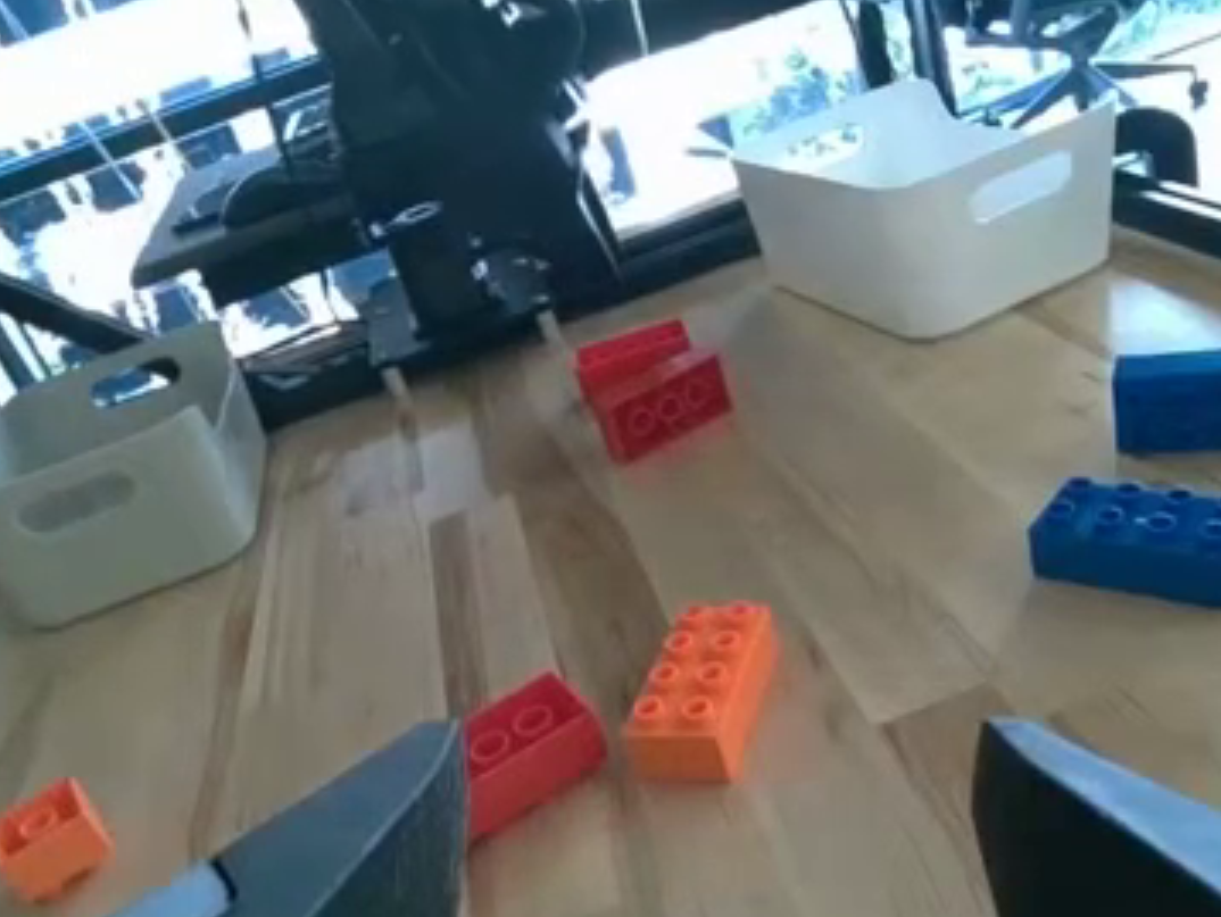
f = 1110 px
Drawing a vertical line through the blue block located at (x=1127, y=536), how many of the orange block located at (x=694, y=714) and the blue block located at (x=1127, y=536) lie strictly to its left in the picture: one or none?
one
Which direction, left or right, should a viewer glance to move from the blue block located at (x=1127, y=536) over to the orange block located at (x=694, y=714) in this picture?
left
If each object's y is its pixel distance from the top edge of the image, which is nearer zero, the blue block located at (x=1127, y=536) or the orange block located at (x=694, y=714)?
the blue block
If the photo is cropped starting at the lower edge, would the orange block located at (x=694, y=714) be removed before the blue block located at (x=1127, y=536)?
yes
